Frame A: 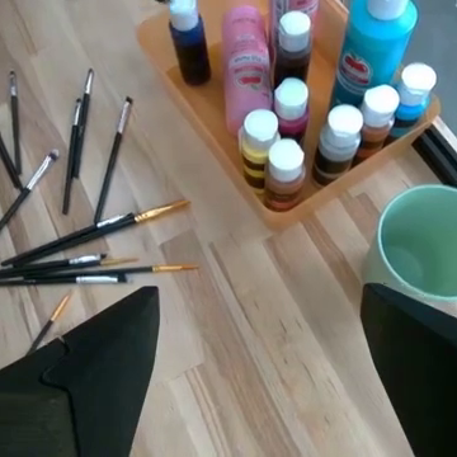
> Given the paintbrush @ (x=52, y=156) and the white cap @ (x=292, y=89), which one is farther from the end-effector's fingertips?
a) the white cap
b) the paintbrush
b
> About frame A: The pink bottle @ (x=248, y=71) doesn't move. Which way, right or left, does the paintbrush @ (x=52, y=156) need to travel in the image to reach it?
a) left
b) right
b
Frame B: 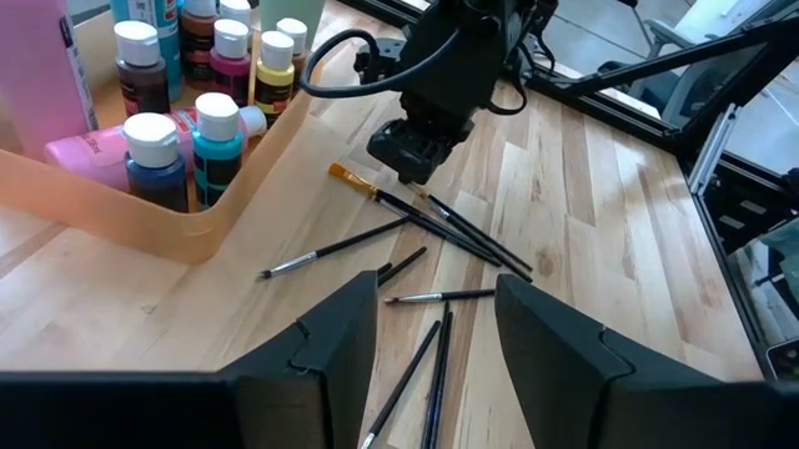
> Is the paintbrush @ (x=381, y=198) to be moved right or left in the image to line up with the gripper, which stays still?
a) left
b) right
b
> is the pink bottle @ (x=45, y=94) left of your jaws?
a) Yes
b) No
a
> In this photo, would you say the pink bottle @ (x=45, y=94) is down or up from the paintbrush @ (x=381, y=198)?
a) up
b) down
a
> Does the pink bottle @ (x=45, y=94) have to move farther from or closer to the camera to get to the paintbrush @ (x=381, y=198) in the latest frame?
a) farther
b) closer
a
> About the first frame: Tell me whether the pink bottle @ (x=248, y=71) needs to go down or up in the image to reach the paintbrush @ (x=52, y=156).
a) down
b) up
a
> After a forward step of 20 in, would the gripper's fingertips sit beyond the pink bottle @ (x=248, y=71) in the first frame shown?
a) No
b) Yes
b
